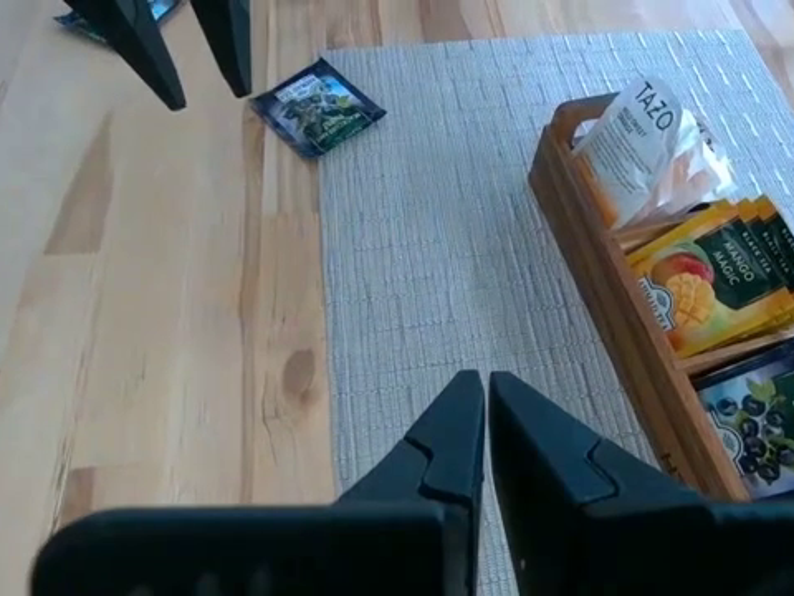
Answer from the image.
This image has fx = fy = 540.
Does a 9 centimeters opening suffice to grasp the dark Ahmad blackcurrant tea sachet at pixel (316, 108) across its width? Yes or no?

yes

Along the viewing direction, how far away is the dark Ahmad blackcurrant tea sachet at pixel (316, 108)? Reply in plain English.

The distance from the camera to the dark Ahmad blackcurrant tea sachet at pixel (316, 108) is 37.5 centimeters.

